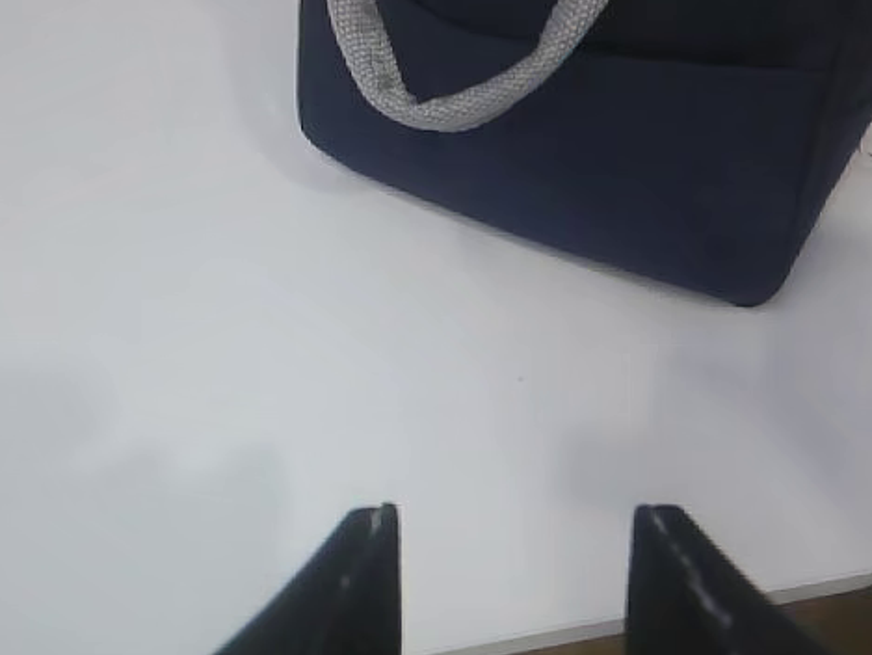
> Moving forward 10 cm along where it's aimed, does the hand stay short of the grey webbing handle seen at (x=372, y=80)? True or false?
true
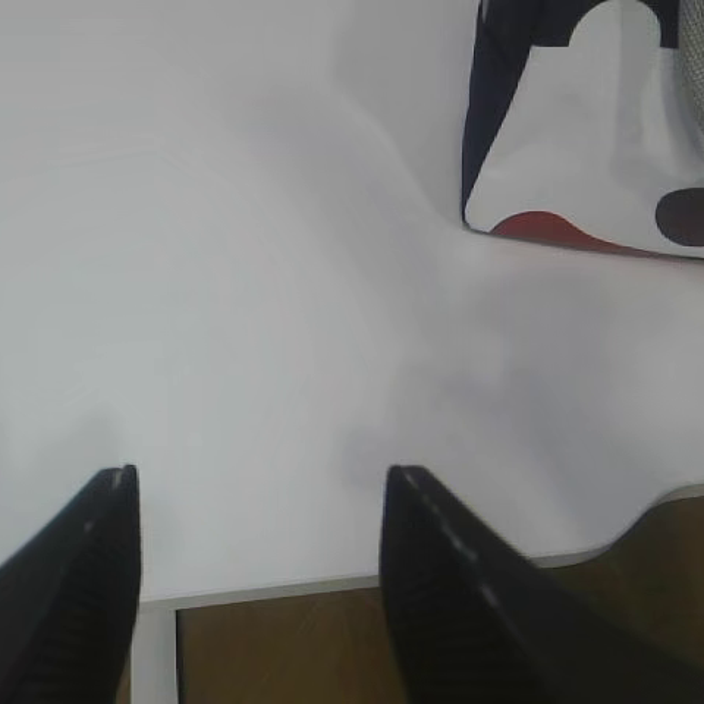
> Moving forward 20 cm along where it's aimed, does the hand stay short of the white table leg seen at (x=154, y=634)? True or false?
false
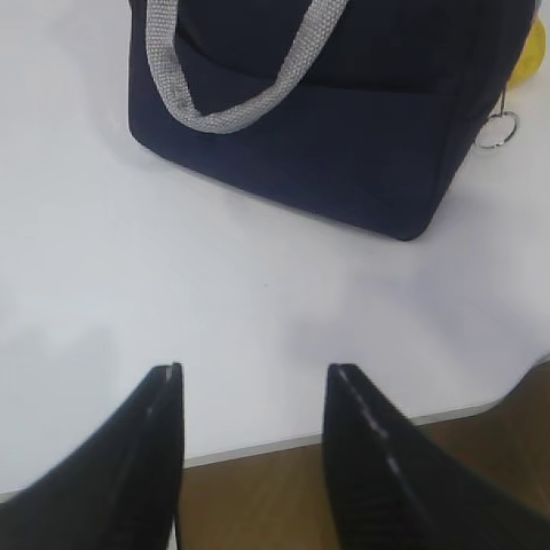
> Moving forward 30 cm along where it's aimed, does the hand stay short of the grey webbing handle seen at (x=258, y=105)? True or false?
false
